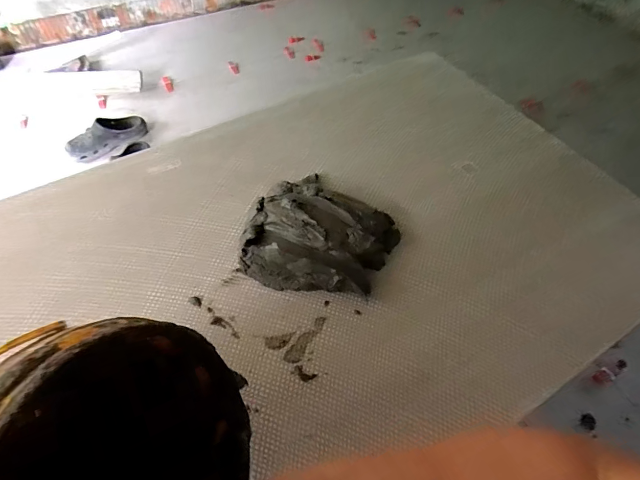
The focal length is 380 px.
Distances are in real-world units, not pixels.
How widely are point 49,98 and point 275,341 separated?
139.7 cm

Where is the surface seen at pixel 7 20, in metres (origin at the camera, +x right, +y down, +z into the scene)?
(-1.201, -0.846, 1.456)

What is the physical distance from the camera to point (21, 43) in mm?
1498

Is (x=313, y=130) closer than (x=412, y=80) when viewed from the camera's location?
Yes

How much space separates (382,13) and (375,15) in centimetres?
2.5

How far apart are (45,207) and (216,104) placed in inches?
32.64

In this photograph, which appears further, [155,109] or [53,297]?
[155,109]

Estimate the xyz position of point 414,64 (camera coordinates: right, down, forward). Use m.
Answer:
(0.232, -0.431, 0.927)

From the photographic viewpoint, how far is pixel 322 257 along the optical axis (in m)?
0.579

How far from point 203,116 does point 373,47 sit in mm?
735

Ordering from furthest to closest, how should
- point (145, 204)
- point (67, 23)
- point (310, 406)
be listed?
point (67, 23)
point (145, 204)
point (310, 406)

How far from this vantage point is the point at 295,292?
0.585 meters

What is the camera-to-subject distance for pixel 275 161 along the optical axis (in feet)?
2.394

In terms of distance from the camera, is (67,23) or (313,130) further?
(67,23)

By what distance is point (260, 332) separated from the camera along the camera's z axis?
21.67 inches

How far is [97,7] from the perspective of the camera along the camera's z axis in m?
1.555

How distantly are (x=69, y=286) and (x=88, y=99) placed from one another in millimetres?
1072

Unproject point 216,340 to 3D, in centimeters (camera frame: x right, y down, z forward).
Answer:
(-14.7, 14.4, 53.9)

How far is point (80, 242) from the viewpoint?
0.627 meters

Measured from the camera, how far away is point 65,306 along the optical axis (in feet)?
1.842

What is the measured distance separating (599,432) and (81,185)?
3.820ft

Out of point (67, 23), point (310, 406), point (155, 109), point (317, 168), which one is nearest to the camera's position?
point (310, 406)

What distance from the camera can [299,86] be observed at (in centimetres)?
159.6
